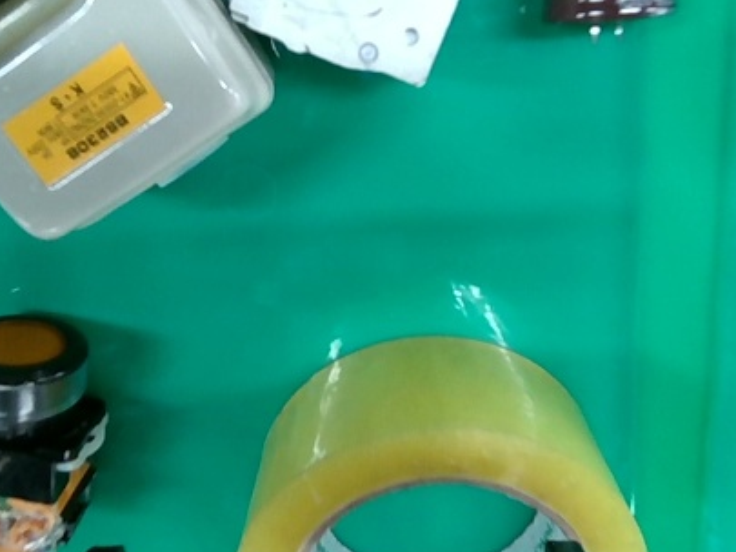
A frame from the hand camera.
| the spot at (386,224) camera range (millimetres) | 196 |
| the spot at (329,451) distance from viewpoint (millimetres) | 176 |
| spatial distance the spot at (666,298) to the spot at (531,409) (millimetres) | 53 |
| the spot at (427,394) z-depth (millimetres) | 183 |
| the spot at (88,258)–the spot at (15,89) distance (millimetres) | 73 |
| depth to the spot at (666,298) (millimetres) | 199 |
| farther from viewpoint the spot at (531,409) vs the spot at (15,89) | spot at (531,409) |
